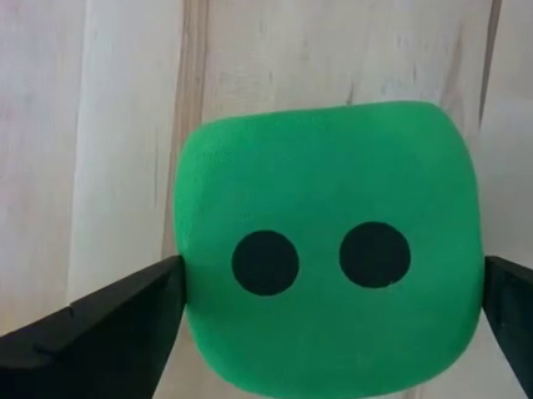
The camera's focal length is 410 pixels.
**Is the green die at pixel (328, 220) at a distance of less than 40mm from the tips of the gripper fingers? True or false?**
true

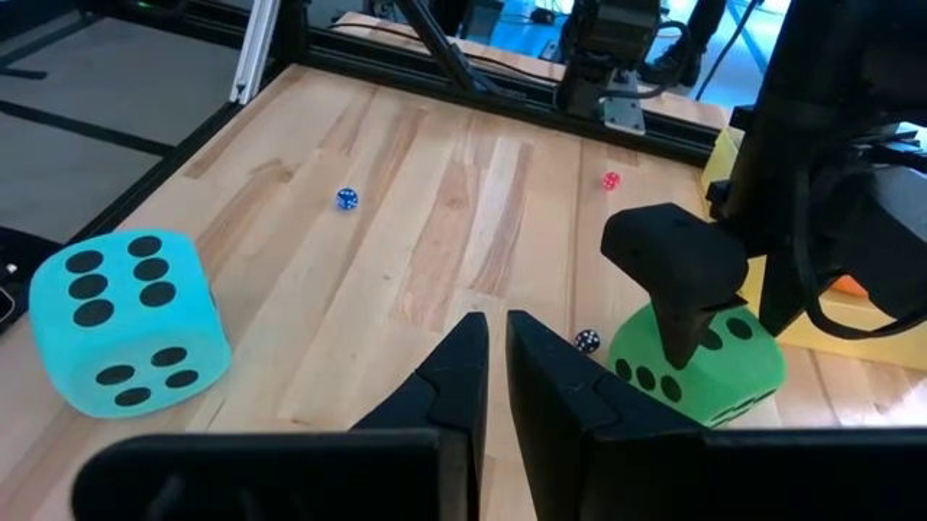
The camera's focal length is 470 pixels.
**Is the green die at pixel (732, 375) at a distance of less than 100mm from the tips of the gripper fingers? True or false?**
false

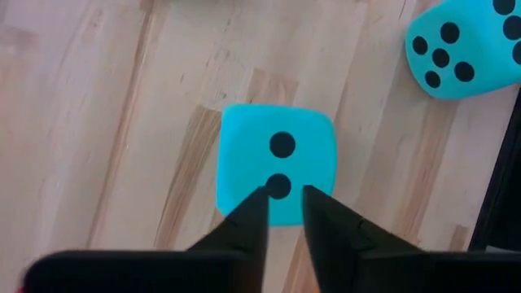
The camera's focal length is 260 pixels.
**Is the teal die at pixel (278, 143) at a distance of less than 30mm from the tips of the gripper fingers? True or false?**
false

